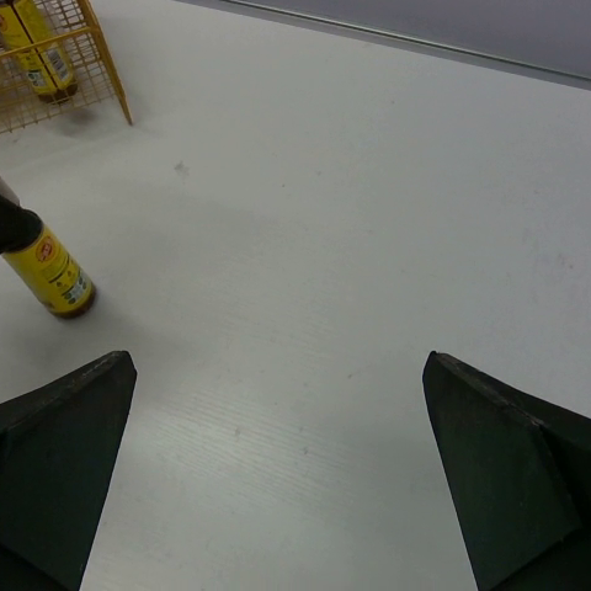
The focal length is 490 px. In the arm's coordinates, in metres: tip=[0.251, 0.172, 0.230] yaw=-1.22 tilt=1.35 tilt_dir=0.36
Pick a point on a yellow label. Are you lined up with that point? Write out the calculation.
Yellow label: at (53, 276)
Spot straight below the gripper: (290, 473)
Gap right in the picture ≈ -0.178 m
Gap up in the picture ≈ 0.132 m
Picture right, in the arm's axes = (cos(yaw), sin(yaw)) = (cos(-1.22), sin(-1.22)) = (0.344, -0.939)
Picture up, in the arm's axes = (-sin(yaw), cos(yaw)) = (0.939, 0.344)
Move = gap right * picture right + gap up * picture up = -0.178 * (0.344, -0.939) + 0.132 * (0.939, 0.344) = (0.063, 0.213) m
New position = tip + move = (0.251, 0.172) + (0.063, 0.213) = (0.314, 0.385) m
Length of the move = sqrt(0.063^2 + 0.213^2) = 0.222 m
Lined up (within 0.02 m)? 0.222 >= 0.02, so no
